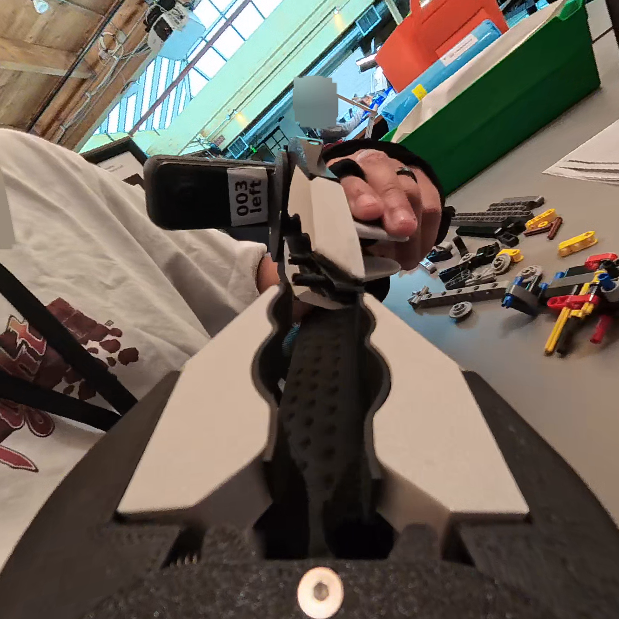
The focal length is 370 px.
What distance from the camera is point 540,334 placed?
0.224 meters

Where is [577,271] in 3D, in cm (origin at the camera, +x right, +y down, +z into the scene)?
(16.6, -2.3, 22.6)

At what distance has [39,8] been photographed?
3775 mm

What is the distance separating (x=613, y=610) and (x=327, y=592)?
3.9 cm

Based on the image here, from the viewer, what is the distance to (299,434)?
280mm

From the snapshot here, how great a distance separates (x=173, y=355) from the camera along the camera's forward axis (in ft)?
1.166

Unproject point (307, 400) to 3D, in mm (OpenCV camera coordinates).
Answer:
(0, 78, 312)

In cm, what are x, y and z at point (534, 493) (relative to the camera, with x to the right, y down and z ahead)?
(4.0, 3.3, 6.2)

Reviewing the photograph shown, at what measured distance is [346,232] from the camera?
0.525 ft

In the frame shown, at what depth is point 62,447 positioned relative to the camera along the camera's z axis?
0.861 feet

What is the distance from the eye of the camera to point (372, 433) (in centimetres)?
7.5

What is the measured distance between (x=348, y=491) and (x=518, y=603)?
0.171m

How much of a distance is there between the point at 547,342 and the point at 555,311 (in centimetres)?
3.1

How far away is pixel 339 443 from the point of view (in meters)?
0.239

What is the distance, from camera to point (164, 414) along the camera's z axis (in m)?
0.082

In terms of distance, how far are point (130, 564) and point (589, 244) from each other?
311mm
